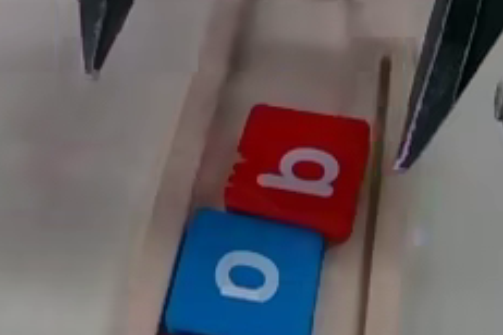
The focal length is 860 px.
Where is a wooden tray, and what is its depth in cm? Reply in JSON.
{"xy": [290, 42], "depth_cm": 24.6}
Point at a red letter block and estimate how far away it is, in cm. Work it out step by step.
Position in the image: (299, 172)
Edges: (241, 154), (359, 184)
Size in the image = √((359 - 241)² + (184 - 154)²) = 122 px
Actual size ≈ 2.9 cm
Distance from the camera = focal length · actual size / size in the image = 860 · 2.9 / 122 = 20.4 cm
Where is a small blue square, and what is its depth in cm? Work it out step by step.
Position in the image: (247, 277)
Edges: (177, 267), (315, 300)
Size in the image = √((315 - 177)² + (300 - 267)²) = 142 px
Actual size ≈ 3.1 cm
Distance from the camera = focal length · actual size / size in the image = 860 · 3.1 / 142 = 18.8 cm
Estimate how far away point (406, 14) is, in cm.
25.2
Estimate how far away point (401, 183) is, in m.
0.21
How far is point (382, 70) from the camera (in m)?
0.24
